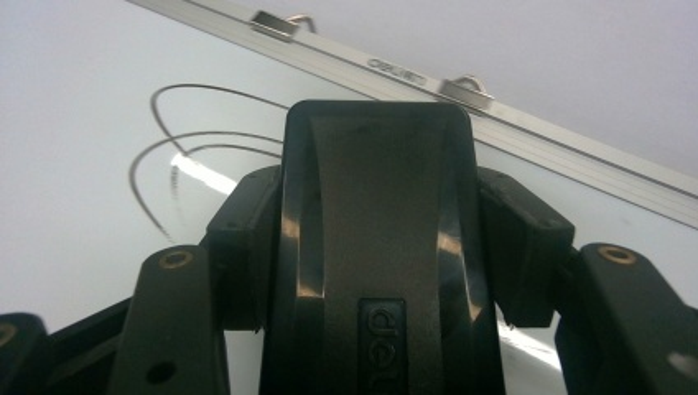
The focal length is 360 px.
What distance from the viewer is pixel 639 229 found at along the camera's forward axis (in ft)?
0.375

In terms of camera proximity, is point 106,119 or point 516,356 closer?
point 516,356

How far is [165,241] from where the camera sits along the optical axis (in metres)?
0.113

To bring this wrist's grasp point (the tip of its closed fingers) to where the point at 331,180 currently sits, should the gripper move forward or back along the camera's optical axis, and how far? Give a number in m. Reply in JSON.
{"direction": "back", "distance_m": 0.026}

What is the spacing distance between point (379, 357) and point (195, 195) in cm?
8.2

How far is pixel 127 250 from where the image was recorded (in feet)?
0.366

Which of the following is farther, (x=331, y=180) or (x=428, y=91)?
(x=428, y=91)

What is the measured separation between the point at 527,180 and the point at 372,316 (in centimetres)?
8.0

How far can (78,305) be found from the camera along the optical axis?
0.105 meters

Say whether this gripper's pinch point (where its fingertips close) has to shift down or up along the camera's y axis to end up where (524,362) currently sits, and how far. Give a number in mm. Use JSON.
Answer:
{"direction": "down", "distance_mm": 35}

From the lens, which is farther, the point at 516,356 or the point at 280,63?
the point at 280,63

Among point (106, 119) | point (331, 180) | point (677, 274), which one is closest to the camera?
point (331, 180)

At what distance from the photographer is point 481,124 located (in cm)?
12.6

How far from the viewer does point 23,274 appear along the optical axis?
0.109 meters

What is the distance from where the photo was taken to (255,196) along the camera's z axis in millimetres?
83

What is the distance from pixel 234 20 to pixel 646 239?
16.9 centimetres

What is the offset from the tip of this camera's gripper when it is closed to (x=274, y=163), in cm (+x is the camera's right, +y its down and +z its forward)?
(-3.4, -1.8, 1.1)

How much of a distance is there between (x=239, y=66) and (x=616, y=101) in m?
0.152

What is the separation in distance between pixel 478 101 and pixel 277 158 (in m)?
0.074

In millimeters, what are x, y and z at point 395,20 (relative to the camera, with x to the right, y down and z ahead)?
(21, -79, 160)

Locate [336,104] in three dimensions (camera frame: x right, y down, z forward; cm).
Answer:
(-0.3, -2.5, 9.6)

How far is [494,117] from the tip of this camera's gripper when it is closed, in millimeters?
56

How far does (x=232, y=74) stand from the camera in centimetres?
13.8

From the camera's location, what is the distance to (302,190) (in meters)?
0.086

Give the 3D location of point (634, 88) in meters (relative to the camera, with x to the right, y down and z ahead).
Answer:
(0.118, -0.045, 0.146)

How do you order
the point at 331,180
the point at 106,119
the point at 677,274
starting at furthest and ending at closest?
1. the point at 106,119
2. the point at 677,274
3. the point at 331,180

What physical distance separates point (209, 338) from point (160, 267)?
0.022 metres
